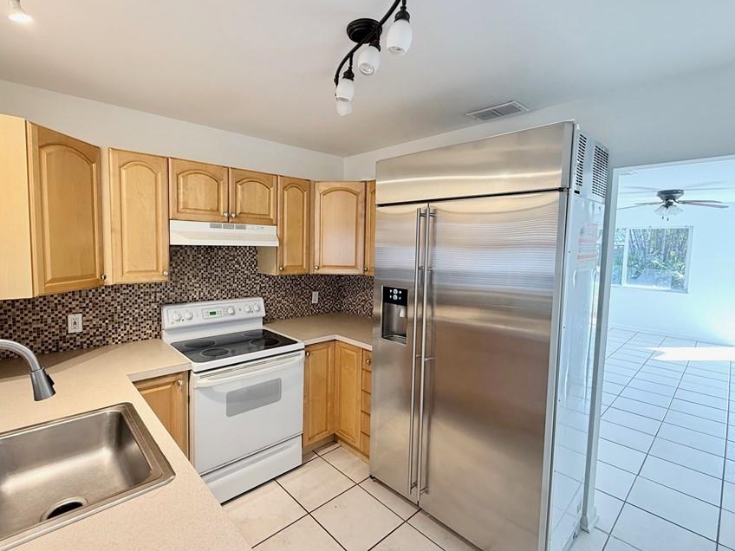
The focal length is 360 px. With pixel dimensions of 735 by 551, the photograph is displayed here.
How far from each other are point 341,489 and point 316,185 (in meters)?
2.22

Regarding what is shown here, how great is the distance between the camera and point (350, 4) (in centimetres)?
124

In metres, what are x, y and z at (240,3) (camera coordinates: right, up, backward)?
(-0.46, 0.97, -1.22)

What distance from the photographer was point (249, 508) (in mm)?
2156

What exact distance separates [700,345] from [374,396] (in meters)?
6.78

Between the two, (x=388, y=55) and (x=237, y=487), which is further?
(x=237, y=487)

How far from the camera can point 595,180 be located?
5.98 feet

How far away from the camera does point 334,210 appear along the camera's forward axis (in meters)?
2.90

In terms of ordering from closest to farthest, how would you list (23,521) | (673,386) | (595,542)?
(23,521)
(595,542)
(673,386)

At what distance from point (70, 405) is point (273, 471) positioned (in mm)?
1399

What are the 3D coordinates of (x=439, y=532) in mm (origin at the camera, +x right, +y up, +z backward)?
(390, -1453, -2094)

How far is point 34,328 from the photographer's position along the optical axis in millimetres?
1911

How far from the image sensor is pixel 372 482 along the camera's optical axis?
2.47 meters

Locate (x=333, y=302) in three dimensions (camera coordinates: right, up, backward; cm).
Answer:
(-37, -27, -360)

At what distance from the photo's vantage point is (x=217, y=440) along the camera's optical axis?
83.4 inches

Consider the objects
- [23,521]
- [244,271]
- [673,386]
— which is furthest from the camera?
[673,386]

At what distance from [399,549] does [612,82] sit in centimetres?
268

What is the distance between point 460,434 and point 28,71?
2912 millimetres

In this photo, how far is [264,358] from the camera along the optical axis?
7.60 feet

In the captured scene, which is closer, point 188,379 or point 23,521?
point 23,521

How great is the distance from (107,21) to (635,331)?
869 cm

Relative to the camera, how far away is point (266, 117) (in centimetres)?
237

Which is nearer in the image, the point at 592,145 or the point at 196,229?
the point at 592,145
